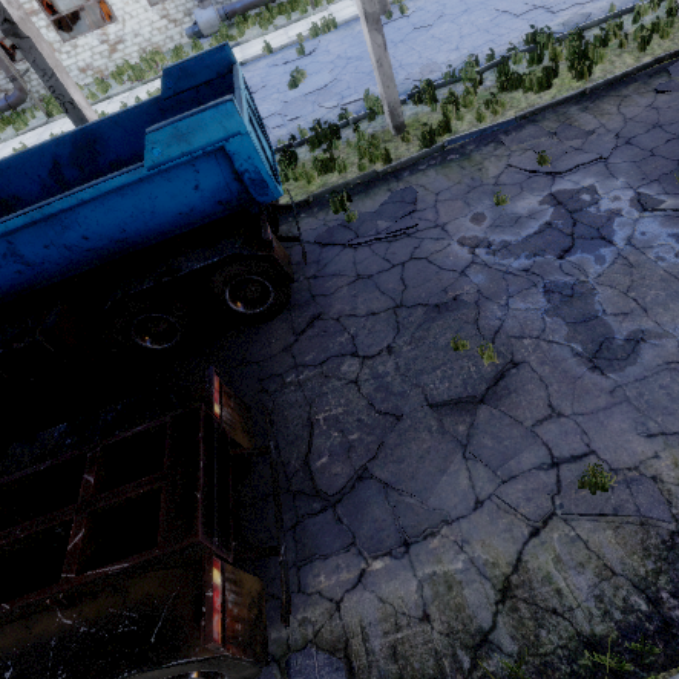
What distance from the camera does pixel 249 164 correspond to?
20.6 ft

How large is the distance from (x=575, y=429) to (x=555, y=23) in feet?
40.2

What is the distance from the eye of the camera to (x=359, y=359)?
271 inches

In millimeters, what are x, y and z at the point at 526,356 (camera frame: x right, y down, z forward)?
(2350, 205, 5990)

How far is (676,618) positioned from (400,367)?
383 cm

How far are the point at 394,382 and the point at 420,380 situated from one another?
0.36 meters

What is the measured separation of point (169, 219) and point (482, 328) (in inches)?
178

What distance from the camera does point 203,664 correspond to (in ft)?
12.8

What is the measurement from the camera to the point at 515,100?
1046cm

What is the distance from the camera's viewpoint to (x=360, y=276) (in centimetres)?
811

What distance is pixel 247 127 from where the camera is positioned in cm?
601

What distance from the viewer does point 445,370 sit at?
619 cm

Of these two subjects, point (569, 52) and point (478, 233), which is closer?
point (478, 233)

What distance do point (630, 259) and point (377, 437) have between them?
422 centimetres

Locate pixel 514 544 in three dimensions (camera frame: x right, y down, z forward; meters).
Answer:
(1.69, 1.97, 4.61)

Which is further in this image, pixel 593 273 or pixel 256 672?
pixel 593 273

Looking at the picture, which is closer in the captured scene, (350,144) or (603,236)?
(603,236)

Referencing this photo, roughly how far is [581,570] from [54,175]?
939cm

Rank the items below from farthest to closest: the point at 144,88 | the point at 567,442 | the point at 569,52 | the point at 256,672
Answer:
the point at 144,88 → the point at 569,52 → the point at 567,442 → the point at 256,672

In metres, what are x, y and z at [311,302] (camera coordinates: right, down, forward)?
(-0.42, -0.60, 8.02)

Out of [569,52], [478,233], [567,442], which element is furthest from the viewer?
[569,52]

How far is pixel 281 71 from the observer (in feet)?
55.8

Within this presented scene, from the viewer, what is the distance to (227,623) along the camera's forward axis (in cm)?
390
